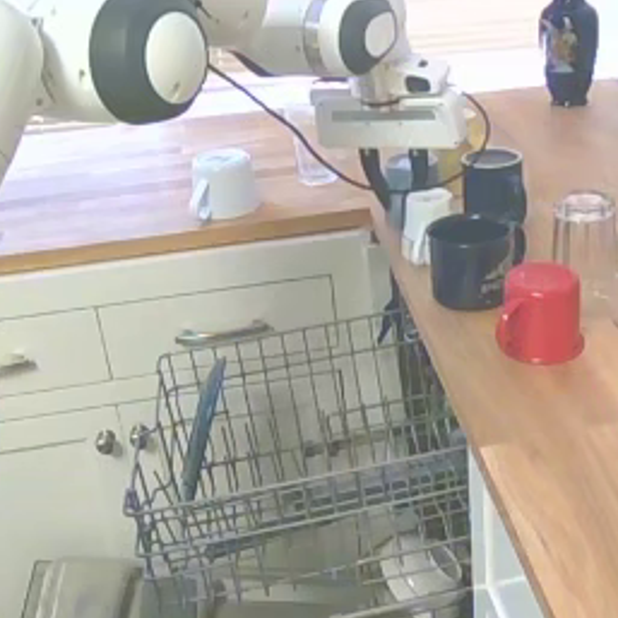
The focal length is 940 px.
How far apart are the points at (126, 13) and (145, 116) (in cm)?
7.6
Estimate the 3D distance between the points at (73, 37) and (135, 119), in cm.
7.2
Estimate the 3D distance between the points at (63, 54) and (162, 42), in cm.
7.3
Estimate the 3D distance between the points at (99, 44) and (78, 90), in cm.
4.4
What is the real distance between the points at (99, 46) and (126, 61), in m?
0.02
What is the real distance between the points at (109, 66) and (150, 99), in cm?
3.6
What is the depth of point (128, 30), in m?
0.67
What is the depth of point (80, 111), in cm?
71.6
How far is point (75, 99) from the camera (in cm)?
70.3
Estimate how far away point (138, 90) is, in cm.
67.9
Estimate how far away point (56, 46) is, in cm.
68.6
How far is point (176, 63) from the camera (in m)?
0.69
